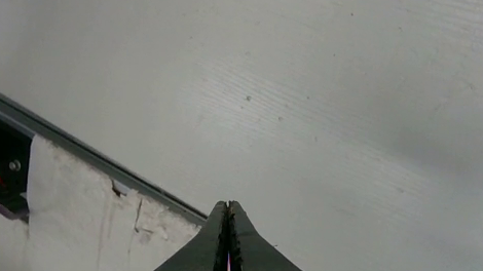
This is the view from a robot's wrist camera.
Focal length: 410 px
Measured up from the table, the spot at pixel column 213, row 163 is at 0.0 centimetres.
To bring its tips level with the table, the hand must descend 17.1 centimetres.
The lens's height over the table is 29.8 centimetres.
